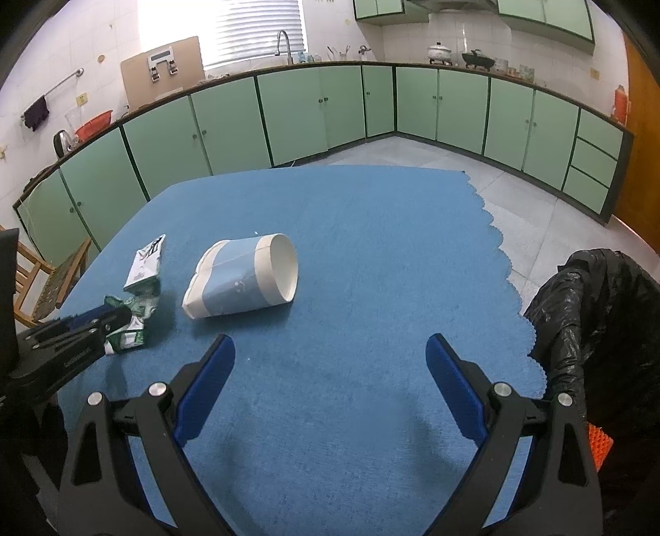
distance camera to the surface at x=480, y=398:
64 mm
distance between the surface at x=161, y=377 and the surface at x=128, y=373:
40 mm
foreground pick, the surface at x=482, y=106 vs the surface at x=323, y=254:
The surface at x=323, y=254
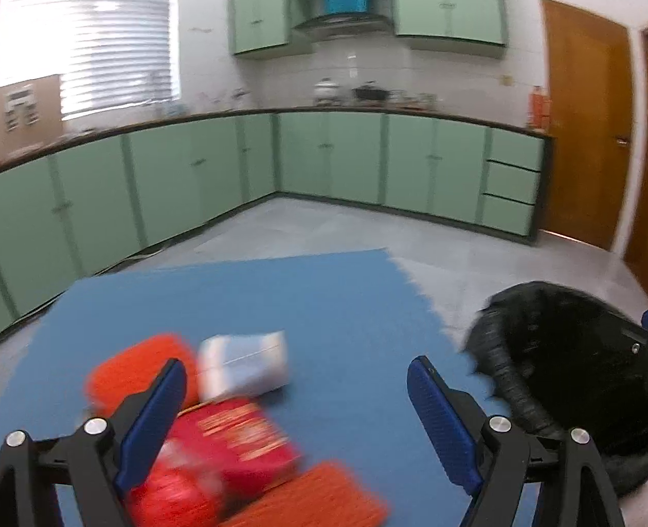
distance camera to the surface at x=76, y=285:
421 mm
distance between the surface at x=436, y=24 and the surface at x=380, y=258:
2009 mm
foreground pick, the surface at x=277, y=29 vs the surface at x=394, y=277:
The surface at x=394, y=277
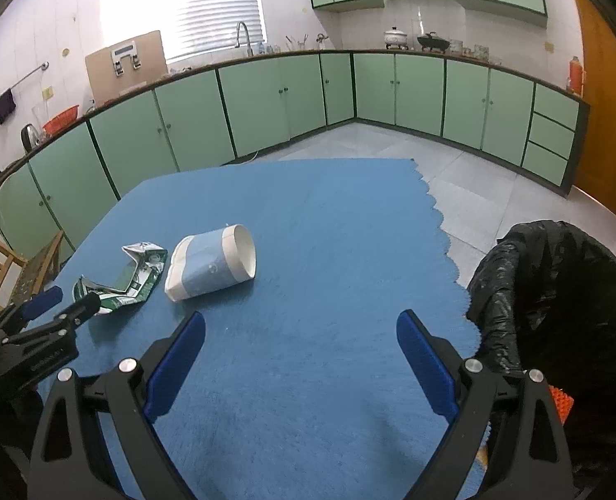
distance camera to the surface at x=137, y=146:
1147 mm
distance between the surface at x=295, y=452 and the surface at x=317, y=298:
122 mm
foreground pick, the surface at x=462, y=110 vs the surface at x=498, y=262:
The surface at x=498, y=262
